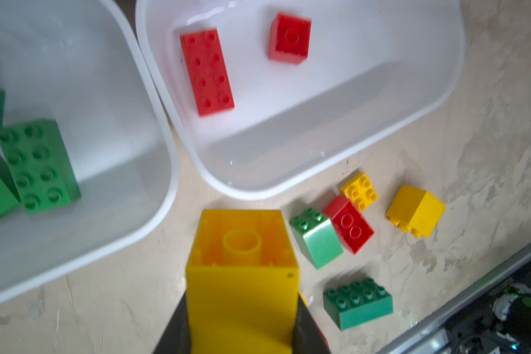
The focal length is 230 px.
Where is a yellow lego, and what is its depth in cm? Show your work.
Pixel: (243, 273)
Edge pixels: (186, 290), (298, 291)
Span in the image = √((298 − 186)² + (291 − 290)²) = 112 px
True span ≈ 3.2 cm
Depth = focal length × true span / span in the image = 230 × 3.2 / 112 = 6.6 cm
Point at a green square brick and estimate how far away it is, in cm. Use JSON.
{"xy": [315, 234], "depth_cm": 22.3}
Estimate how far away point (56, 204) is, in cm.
18.0
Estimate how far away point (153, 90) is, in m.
0.148
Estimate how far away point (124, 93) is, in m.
0.201
